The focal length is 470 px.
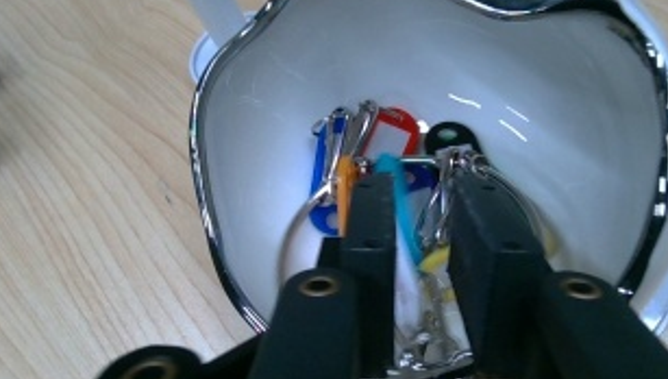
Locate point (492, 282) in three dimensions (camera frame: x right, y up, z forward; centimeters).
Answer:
(2.6, -1.5, 7.4)

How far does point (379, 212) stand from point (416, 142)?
0.296 feet

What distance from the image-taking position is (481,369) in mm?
77

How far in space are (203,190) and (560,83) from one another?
109mm

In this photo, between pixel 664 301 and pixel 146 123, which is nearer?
pixel 664 301

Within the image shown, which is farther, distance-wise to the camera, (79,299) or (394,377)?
(79,299)

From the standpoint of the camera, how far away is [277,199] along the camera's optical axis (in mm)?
175

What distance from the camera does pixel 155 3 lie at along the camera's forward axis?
32.0 centimetres

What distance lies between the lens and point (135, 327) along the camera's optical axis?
0.709ft

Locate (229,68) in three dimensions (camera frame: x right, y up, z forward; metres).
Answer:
(-0.032, 0.037, 0.151)

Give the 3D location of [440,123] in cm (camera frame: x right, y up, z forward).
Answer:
(4.0, 2.4, 17.1)

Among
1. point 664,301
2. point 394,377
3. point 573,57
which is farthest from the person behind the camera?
point 664,301

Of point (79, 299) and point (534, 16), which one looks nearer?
point (534, 16)

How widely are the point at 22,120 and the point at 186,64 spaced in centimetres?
10.3

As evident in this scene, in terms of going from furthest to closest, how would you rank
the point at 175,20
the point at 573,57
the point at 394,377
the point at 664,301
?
the point at 175,20 → the point at 664,301 → the point at 573,57 → the point at 394,377

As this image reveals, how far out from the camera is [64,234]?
9.87 inches

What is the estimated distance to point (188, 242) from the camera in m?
0.229

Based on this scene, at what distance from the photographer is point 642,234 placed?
86mm

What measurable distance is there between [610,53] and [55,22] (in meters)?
0.350

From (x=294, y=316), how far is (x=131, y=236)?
19.5 centimetres

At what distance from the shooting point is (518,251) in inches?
2.89

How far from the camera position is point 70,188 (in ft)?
0.866

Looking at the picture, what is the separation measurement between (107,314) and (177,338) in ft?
0.126
